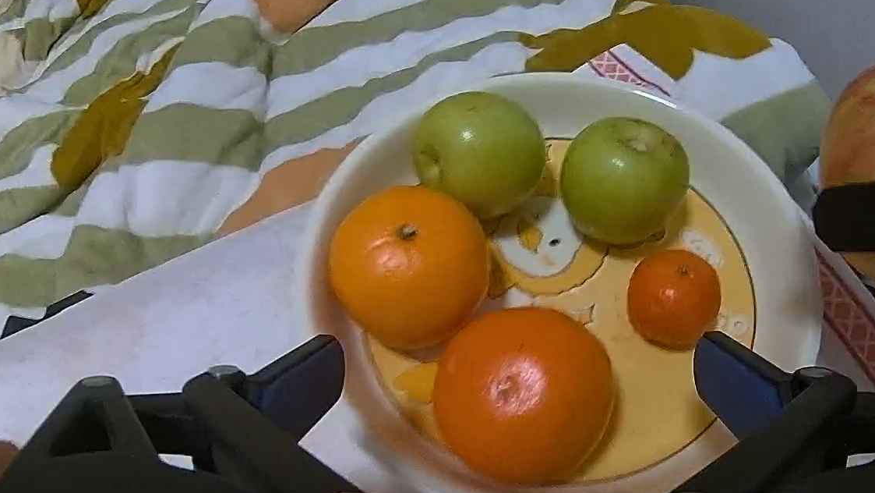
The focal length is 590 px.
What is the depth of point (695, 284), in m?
0.205
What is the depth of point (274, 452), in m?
0.073
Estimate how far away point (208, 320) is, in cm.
22.8
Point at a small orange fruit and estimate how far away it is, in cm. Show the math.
Position in the image: (410, 255)
Edges: (355, 320), (467, 208)
Size in pixels = √((467 - 355)² + (320 - 208)²) = 158 px
Actual size ≈ 5.6 cm
Distance from the camera = focal length · actual size / size in pixels = 590 · 5.6 / 158 = 20.9 cm
